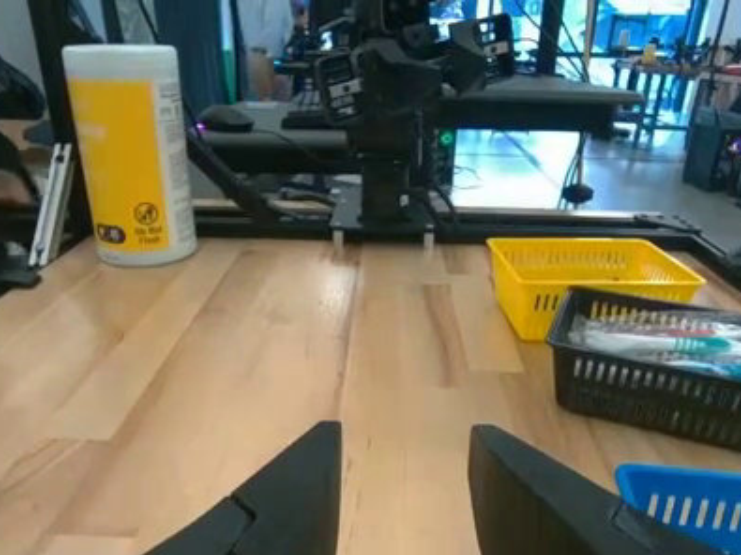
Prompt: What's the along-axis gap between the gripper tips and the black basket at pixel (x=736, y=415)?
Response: Approximately 8.7 inches

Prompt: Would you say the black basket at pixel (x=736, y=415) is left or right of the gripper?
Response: Right

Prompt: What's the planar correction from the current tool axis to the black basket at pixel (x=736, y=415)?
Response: 8.3 inches right, then 4.3 inches down

